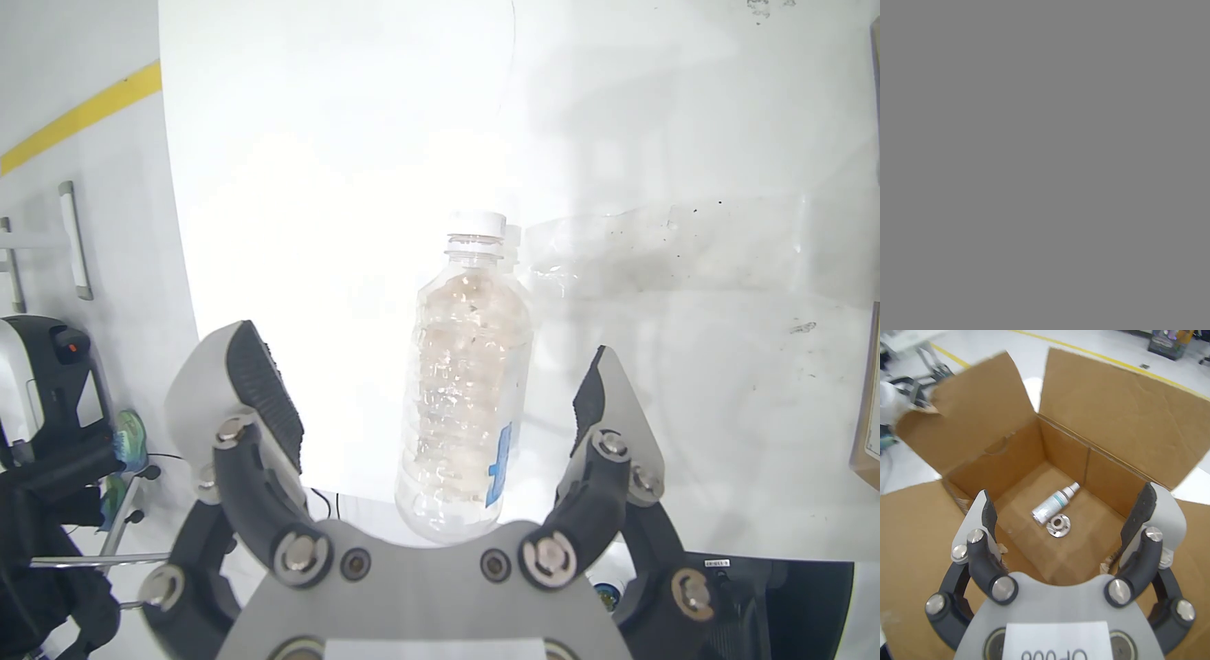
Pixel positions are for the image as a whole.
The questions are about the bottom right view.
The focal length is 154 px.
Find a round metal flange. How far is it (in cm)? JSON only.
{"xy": [1058, 525], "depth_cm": 36.1}
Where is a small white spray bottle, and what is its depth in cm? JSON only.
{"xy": [1054, 504], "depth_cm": 36.0}
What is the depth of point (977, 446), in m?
0.29
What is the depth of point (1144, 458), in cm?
23.2
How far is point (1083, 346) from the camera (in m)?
2.26
